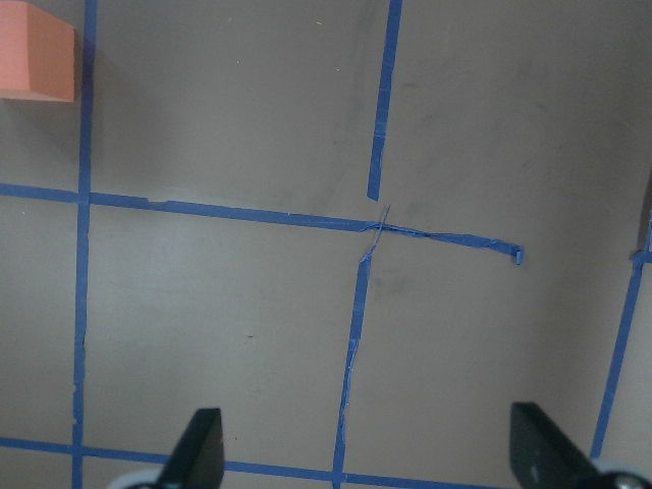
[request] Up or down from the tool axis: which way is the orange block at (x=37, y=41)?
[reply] It's up.
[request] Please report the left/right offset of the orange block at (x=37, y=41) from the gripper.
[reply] 22.3cm to the left, more or less.
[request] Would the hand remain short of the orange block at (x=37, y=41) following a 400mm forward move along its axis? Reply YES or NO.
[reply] NO
